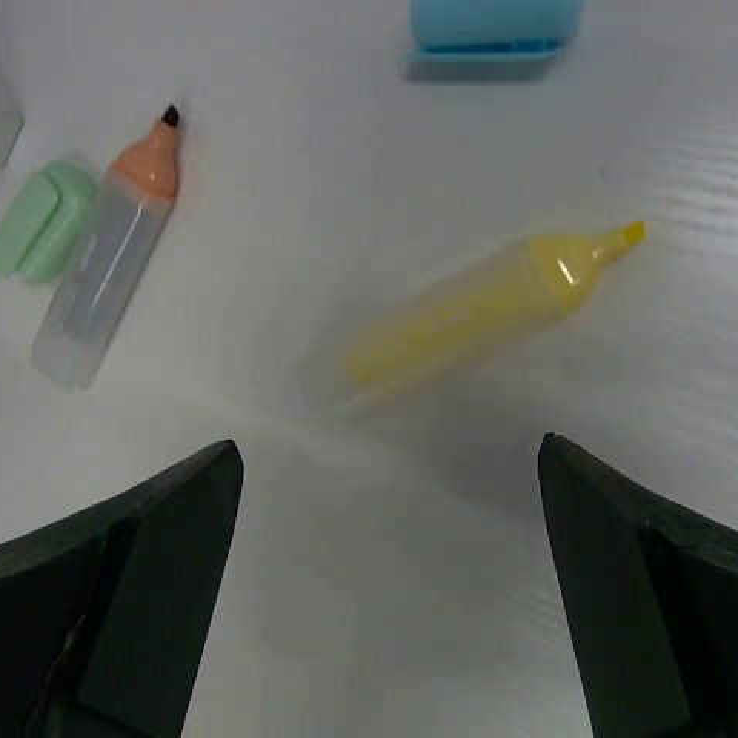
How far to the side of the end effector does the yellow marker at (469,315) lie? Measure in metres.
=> Right: 0.021 m.
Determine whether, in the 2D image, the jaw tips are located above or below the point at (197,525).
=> Above.
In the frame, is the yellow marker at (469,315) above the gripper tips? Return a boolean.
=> True.
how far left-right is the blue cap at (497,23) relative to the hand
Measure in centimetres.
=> Right: 2.7 cm.
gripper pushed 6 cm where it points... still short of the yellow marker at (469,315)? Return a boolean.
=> False
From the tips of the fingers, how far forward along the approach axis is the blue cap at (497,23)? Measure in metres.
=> 0.078 m.
